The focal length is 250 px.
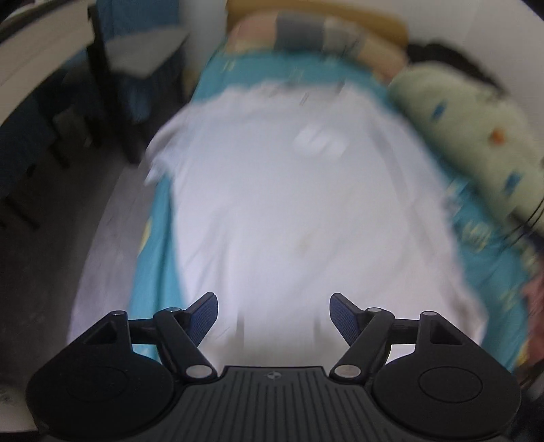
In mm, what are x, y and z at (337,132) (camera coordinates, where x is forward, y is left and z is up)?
(490, -134, 220)

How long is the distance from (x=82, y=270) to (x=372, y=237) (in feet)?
3.003

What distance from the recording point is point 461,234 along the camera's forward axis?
44.1cm

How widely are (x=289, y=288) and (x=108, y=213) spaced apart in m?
0.831

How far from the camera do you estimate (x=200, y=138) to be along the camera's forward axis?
45.2cm

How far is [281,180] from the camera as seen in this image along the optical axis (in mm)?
418

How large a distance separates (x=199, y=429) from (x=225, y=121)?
1.688ft

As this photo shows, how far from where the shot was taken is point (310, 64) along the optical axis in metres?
0.678

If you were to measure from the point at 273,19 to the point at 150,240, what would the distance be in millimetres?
830

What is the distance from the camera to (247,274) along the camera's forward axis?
345 mm

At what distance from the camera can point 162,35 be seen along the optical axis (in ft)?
2.337

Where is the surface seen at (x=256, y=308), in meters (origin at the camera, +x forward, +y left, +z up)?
(0.324, 0.022, -0.094)

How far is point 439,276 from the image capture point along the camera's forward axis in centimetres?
37.0

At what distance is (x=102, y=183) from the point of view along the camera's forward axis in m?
0.881

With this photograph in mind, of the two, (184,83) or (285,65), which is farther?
(184,83)

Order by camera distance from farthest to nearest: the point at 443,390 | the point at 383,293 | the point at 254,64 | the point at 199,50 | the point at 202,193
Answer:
1. the point at 199,50
2. the point at 254,64
3. the point at 202,193
4. the point at 383,293
5. the point at 443,390

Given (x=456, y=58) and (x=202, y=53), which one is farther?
(x=202, y=53)

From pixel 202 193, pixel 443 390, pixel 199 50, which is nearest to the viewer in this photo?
pixel 443 390

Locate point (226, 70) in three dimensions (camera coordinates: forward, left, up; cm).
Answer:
(62.1, 13.9, 49.3)

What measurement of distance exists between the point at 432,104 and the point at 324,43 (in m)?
0.461

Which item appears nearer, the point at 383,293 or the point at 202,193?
the point at 383,293

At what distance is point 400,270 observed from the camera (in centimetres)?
36.1

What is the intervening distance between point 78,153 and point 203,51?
2.730ft
